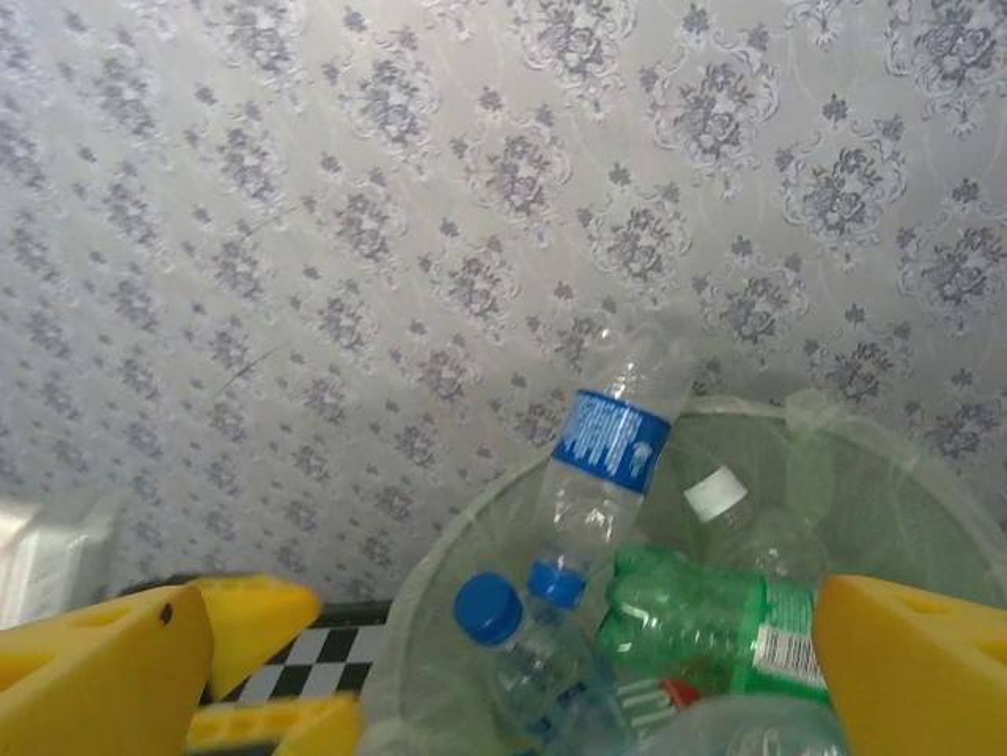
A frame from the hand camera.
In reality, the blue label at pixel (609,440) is 5.0 centimetres wide.
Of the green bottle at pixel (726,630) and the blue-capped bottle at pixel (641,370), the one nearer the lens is the green bottle.
